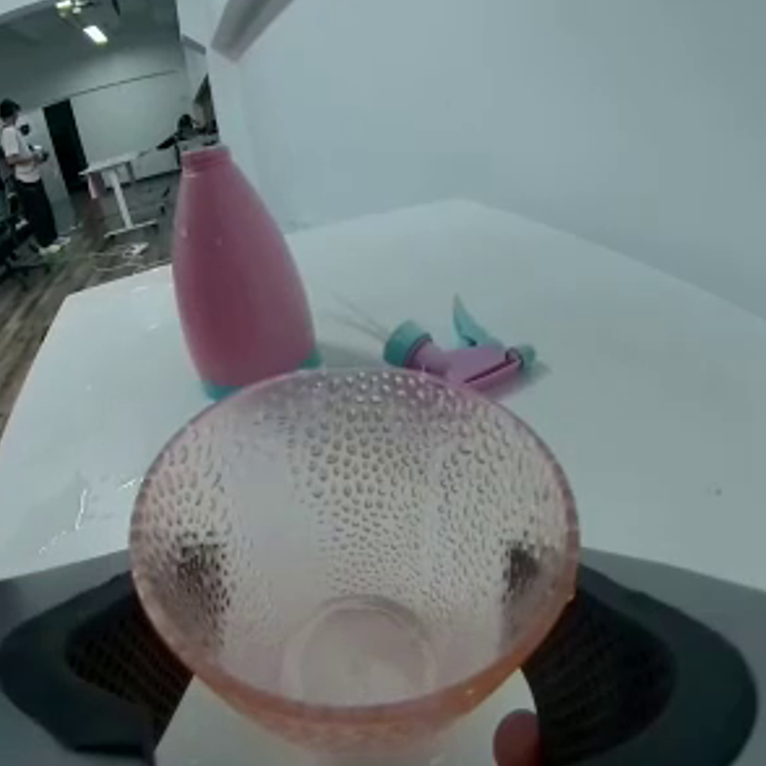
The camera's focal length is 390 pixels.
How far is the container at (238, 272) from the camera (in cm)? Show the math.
Actual span ≈ 6.9 cm
Edge pixels: (173, 279), (286, 248)
Apparent span = √((286 − 173)² + (279 − 248)²) = 117 px
Distance from the camera = focal length × actual span ÷ apparent span = 390 × 6.9 ÷ 117 = 23.0 cm
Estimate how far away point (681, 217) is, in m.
0.34
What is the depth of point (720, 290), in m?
0.32
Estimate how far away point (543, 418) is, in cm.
21.7
